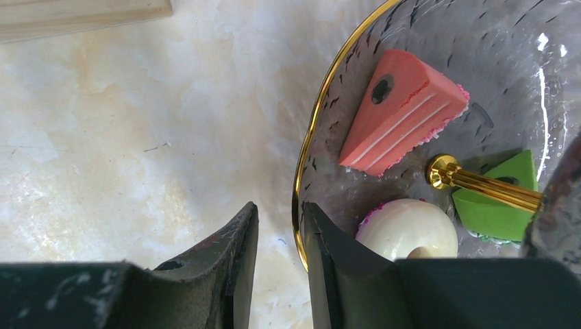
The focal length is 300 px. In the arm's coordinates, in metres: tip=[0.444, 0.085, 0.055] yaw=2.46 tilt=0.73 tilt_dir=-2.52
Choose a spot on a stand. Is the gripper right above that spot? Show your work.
Stand: pixel (310, 137)
Where the gripper would land: (270, 190)
Error right in the picture ≈ 0.023 m
Error up in the picture ≈ 0.033 m
Picture right, in the arm's axes = (cos(yaw), sin(yaw)) = (cos(2.46), sin(2.46)) = (-0.777, 0.630)
Picture up, in the arm's axes = (-sin(yaw), cos(yaw)) = (-0.630, -0.777)
Move = error right · picture right + error up · picture up = 0.023 · (-0.777, 0.630) + 0.033 · (-0.630, -0.777) = (-0.039, -0.011) m
New position = tip + move = (0.444, 0.085) + (-0.039, -0.011) = (0.405, 0.074) m
Length of the move = √((-0.039)² + (-0.011)²) = 0.041 m
Lined up (within 0.02 m)? 0.041 ≥ 0.02, so no
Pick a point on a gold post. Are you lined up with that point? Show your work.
Gold post: pixel (479, 181)
Where the gripper would land: (270, 190)
Error right in the picture ≈ 0.124 m
Error up in the picture ≈ 0.008 m
Picture right, in the arm's axes = (cos(yaw), sin(yaw)) = (cos(2.46), sin(2.46)) = (-0.777, 0.630)
Picture up, in the arm's axes = (-sin(yaw), cos(yaw)) = (-0.630, -0.777)
Move = error right · picture right + error up · picture up = 0.124 · (-0.777, 0.630) + 0.008 · (-0.630, -0.777) = (-0.101, 0.072) m
New position = tip + move = (0.444, 0.085) + (-0.101, 0.072) = (0.343, 0.157) m
Length of the move = √((-0.101)² + 0.072²) = 0.124 m
Lined up (within 0.02 m)? 0.124 ≥ 0.02, so no
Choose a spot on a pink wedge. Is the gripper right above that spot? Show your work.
Pink wedge: pixel (401, 113)
Where the gripper would land: (270, 190)
Error right in the picture ≈ 0.062 m
Error up in the picture ≈ 0.047 m
Picture right, in the arm's axes = (cos(yaw), sin(yaw)) = (cos(2.46), sin(2.46)) = (-0.777, 0.630)
Picture up, in the arm's axes = (-sin(yaw), cos(yaw)) = (-0.630, -0.777)
Move = error right · picture right + error up · picture up = 0.062 · (-0.777, 0.630) + 0.047 · (-0.630, -0.777) = (-0.078, 0.003) m
New position = tip + move = (0.444, 0.085) + (-0.078, 0.003) = (0.366, 0.088) m
Length of the move = √((-0.078)² + 0.003²) = 0.078 m
Lined up (within 0.02 m)? 0.078 ≥ 0.02, so no
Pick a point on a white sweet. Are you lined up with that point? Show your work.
White sweet: pixel (411, 229)
Where the gripper would land: (270, 190)
Error right in the picture ≈ 0.080 m
Error up in the picture ≈ -0.020 m
Picture right, in the arm's axes = (cos(yaw), sin(yaw)) = (cos(2.46), sin(2.46)) = (-0.777, 0.630)
Picture up, in the arm's axes = (-sin(yaw), cos(yaw)) = (-0.630, -0.777)
Move = error right · picture right + error up · picture up = 0.080 · (-0.777, 0.630) + (-0.020) · (-0.630, -0.777) = (-0.050, 0.066) m
New position = tip + move = (0.444, 0.085) + (-0.050, 0.066) = (0.394, 0.151) m
Length of the move = √((-0.050)² + 0.066²) = 0.083 m
Lined up (within 0.02 m)? 0.083 ≥ 0.02, so no
